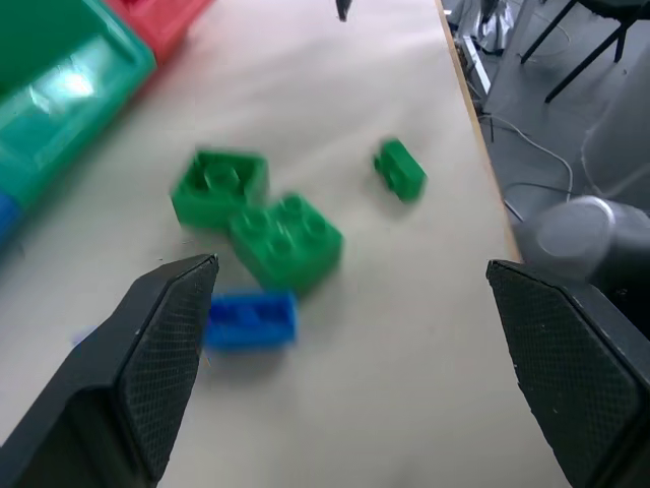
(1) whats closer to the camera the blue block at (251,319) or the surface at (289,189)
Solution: The blue block at (251,319).
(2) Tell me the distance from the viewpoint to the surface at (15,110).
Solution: 16 centimetres.
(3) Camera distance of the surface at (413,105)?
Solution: 24 centimetres.
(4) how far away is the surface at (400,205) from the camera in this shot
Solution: 18 centimetres.
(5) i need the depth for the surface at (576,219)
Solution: 37 centimetres.
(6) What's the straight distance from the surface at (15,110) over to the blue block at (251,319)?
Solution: 13 centimetres.
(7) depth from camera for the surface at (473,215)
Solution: 18 centimetres.
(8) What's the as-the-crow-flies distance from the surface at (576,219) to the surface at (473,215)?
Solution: 26 centimetres.
